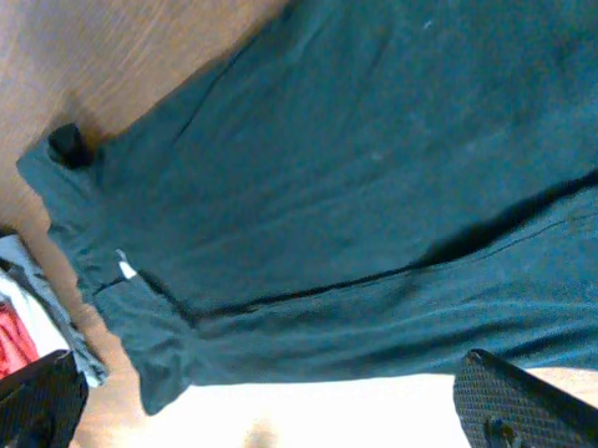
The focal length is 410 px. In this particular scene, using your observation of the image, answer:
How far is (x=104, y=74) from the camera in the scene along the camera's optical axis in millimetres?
317

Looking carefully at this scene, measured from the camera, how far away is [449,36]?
0.202 meters

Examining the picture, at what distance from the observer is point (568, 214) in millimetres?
212

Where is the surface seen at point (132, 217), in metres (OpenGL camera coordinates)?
(-0.164, 0.007, -0.386)

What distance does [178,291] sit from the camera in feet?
1.346

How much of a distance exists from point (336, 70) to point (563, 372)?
23.4 cm

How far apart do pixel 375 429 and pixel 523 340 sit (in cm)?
18.3

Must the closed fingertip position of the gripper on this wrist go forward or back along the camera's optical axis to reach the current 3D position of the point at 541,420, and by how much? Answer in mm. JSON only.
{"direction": "back", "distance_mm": 24}

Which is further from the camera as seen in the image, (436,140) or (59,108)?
(59,108)

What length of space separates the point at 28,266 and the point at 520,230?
58.7cm

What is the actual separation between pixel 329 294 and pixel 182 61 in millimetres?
202

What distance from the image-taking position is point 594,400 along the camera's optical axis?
264 millimetres

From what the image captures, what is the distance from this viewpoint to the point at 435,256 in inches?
10.23

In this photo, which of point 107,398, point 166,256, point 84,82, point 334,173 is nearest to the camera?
point 334,173

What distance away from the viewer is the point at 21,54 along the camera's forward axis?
0.349 m

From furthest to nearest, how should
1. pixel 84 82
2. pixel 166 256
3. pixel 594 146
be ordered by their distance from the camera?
1. pixel 166 256
2. pixel 84 82
3. pixel 594 146

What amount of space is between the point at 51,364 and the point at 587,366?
0.913 ft

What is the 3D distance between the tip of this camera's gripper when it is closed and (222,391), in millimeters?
420

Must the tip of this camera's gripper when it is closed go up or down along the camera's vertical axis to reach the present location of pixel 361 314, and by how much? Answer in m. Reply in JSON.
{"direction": "down", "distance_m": 0.033}

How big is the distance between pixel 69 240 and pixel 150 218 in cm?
16.0

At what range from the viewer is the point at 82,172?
388 mm

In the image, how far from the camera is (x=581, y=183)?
20.7cm

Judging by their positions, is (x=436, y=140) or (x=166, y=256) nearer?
(x=436, y=140)

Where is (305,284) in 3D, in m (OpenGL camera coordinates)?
(0.005, -0.048, -0.323)

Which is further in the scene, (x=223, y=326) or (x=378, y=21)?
(x=223, y=326)

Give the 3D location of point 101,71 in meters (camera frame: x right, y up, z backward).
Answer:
(-0.161, 0.124, -0.316)

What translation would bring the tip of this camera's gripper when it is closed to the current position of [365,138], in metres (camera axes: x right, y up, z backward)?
(0.047, 0.086, -0.151)
